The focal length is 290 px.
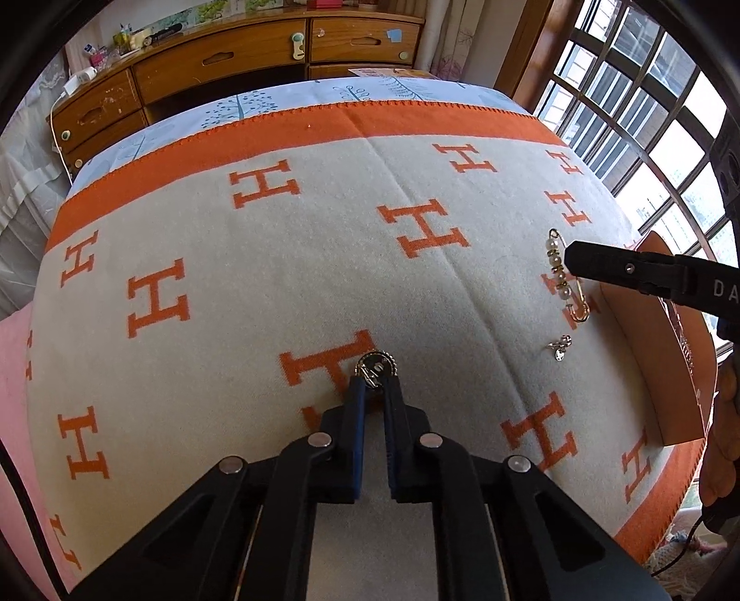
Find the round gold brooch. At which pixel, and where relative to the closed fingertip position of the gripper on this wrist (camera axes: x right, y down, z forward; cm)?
(375, 365), offset (0.4, -1.0, 0.2)

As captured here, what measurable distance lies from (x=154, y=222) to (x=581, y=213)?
37.8 cm

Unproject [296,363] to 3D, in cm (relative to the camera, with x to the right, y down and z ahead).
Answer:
(-3.4, 2.3, 13.1)

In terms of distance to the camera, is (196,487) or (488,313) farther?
(488,313)

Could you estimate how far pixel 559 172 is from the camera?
0.243 m

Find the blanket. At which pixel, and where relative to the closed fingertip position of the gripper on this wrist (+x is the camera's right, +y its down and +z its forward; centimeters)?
(277,278), offset (-4.9, -5.4, 1.7)

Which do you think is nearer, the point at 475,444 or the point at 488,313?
the point at 475,444

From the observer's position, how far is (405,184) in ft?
0.620

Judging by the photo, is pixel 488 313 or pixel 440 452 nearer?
pixel 440 452

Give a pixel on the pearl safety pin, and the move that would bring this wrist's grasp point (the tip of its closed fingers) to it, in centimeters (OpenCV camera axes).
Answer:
[562,278], offset (10.5, -5.4, -0.3)

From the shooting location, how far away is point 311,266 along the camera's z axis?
153 millimetres

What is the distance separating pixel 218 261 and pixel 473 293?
0.150 m

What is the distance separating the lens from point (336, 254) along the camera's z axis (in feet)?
0.517

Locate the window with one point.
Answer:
[647,116]

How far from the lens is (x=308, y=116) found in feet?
0.723

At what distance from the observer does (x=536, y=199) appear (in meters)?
0.208

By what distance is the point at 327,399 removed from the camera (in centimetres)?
12.6

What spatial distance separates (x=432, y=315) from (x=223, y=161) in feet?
0.654

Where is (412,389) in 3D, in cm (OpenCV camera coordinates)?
(2.1, 3.6, 13.2)

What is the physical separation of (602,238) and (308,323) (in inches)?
11.28

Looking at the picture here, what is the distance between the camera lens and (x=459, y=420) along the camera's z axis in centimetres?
12.7
